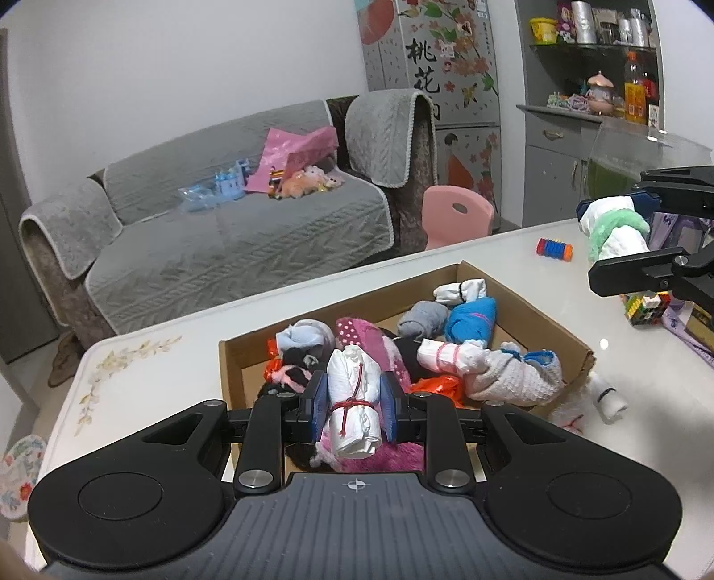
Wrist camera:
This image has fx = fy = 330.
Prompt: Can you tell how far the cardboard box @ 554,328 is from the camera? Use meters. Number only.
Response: 0.301

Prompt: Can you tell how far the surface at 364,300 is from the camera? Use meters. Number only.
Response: 0.398

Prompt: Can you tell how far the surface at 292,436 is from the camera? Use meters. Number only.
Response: 0.097

